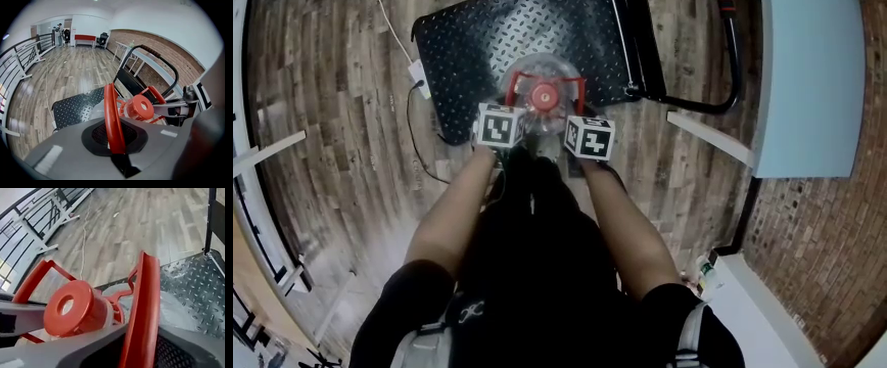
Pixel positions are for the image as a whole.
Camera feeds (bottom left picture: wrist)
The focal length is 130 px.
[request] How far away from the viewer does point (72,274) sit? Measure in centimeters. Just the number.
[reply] 138.6
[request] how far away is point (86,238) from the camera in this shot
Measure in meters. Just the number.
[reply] 1.721
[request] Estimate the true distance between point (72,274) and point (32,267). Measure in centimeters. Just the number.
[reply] 120.9
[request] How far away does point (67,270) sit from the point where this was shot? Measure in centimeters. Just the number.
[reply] 148.4
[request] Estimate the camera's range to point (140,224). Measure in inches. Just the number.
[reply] 52.3
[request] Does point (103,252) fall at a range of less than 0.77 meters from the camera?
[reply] no
